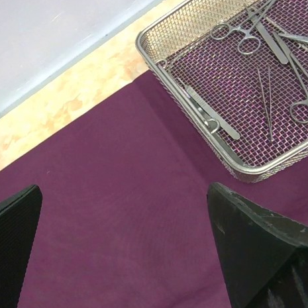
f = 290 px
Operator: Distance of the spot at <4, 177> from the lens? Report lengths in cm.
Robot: ~45.0 centimetres
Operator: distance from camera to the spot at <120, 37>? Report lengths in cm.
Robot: ~49.4 centimetres
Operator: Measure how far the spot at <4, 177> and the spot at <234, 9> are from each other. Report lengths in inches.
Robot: ~17.6 inches
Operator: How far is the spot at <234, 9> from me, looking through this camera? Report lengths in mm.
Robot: ~441 millimetres
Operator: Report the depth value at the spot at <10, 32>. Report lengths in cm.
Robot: ~43.7 centimetres
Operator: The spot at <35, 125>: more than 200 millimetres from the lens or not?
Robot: yes
